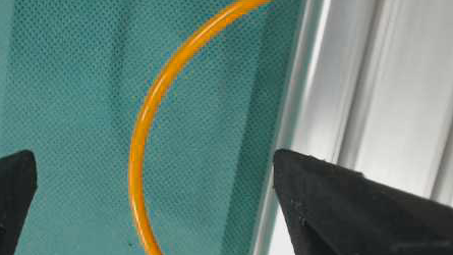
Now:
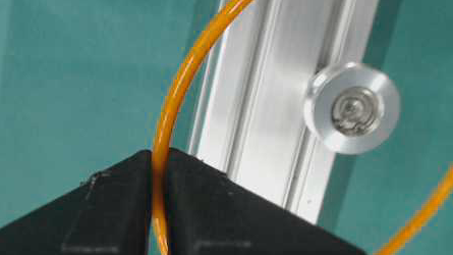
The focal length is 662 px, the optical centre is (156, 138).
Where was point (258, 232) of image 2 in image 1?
on the gripper
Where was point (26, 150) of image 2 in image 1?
out of view
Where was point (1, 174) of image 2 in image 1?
[39, 1]
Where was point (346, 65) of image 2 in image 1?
out of view
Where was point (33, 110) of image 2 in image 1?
out of view
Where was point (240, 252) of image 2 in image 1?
on the gripper
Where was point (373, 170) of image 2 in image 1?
out of view
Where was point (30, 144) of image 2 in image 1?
out of view
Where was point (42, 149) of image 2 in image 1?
out of view
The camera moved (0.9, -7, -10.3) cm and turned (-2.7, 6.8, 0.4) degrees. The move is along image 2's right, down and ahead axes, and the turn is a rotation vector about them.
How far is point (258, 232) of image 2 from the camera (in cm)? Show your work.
Match in image 1: it moves with the camera, so can't triangulate
Depth: about 9.1 cm
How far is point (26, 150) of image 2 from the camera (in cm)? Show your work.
Match in image 1: out of view, so can't triangulate
Depth: about 30.5 cm
